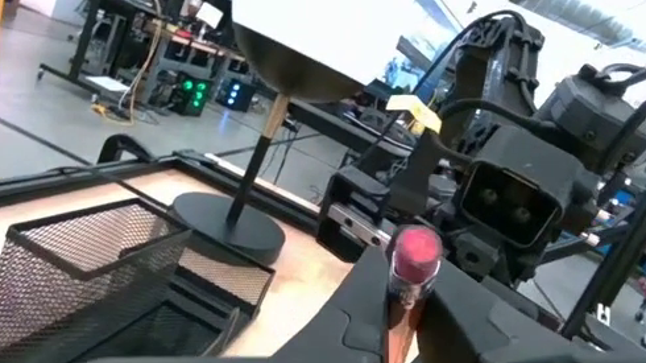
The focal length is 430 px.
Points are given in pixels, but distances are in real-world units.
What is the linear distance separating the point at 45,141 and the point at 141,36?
2.110 m

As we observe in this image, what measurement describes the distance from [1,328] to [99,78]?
15.680ft

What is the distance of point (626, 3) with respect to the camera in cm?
418.6

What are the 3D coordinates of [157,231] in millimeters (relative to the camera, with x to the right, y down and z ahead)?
(-122, 37, 325)

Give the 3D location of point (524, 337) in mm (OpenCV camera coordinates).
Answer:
(29, 22, 59)

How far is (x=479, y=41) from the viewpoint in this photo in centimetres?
46.9

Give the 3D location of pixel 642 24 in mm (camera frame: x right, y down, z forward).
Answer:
(3330, -1638, 4188)

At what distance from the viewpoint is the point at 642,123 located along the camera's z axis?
0.797 feet

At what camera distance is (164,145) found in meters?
3.815

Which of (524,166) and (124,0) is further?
(124,0)

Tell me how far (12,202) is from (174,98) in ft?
16.021

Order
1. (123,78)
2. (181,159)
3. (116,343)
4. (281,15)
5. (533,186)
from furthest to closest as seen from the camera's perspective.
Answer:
(123,78) > (181,159) > (281,15) > (116,343) > (533,186)

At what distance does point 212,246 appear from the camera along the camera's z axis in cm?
50.0

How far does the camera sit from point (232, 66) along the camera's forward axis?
5.764 m

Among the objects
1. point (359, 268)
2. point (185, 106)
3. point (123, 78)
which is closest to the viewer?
point (359, 268)

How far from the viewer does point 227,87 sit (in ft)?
18.868

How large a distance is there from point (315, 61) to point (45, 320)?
32.4cm

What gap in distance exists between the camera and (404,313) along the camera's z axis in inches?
3.26

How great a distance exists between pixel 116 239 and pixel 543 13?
5378 mm

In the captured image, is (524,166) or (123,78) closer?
(524,166)

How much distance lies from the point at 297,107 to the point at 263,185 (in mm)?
689

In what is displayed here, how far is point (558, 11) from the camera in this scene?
4.527m

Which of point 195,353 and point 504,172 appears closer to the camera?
point 504,172
